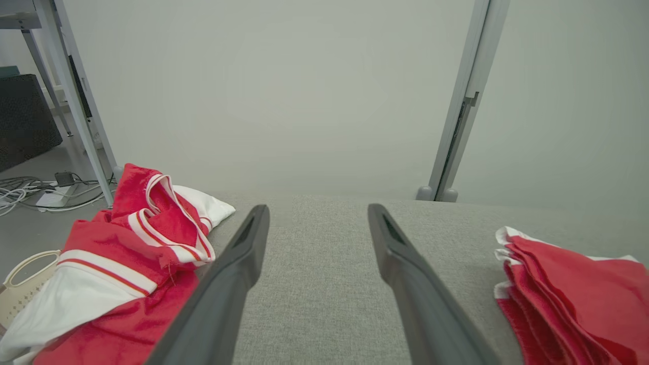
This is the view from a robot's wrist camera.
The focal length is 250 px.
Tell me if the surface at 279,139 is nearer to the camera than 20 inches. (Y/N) N
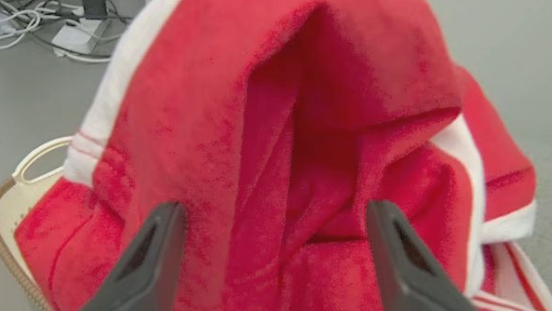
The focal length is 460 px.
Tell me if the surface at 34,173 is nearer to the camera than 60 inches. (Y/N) Y
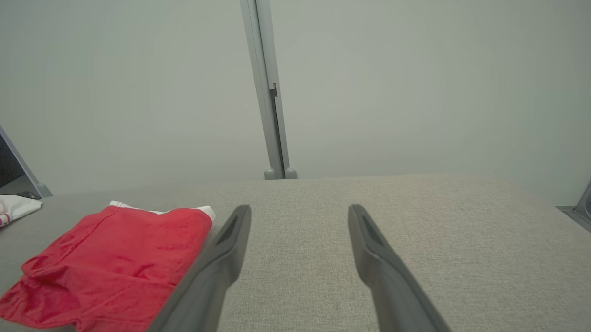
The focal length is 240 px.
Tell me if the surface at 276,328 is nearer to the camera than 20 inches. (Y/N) Y
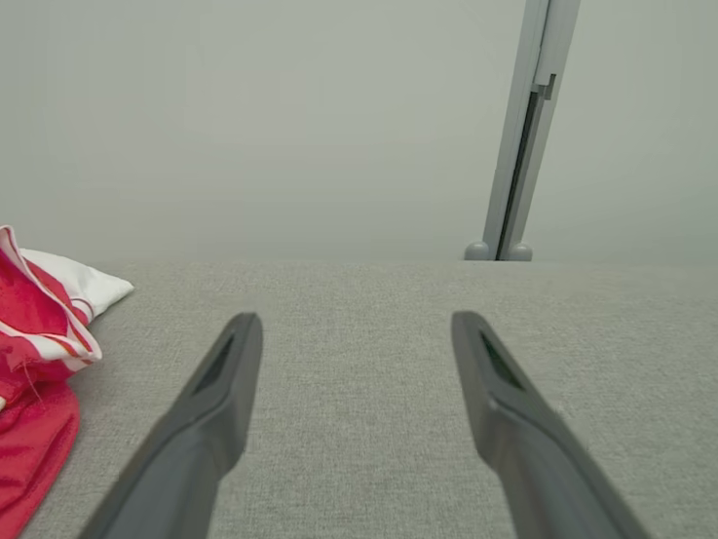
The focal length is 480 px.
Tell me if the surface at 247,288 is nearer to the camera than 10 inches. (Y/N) N
